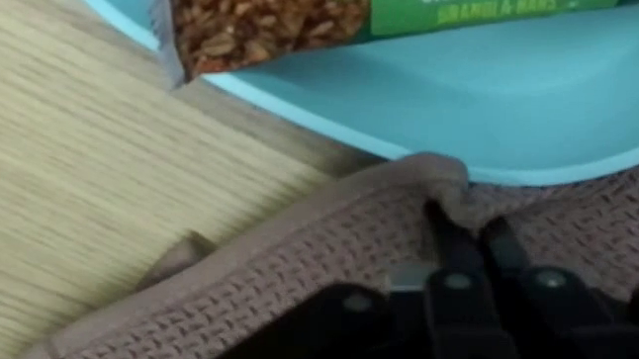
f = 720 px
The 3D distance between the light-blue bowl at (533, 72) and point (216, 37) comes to 8.4 cm.
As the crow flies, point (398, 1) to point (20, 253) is 14.7 cm.
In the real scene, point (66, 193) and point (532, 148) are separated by 13.4 cm, point to point.
